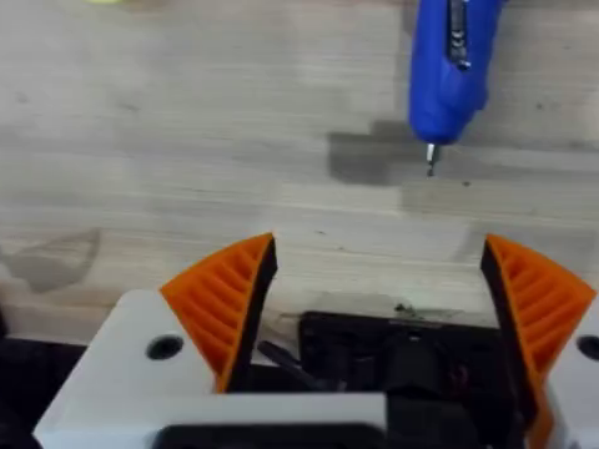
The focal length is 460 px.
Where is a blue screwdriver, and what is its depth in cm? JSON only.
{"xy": [457, 23], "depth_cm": 24.5}
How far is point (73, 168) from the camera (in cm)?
36.3
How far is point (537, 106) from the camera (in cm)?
30.1
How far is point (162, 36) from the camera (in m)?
0.307
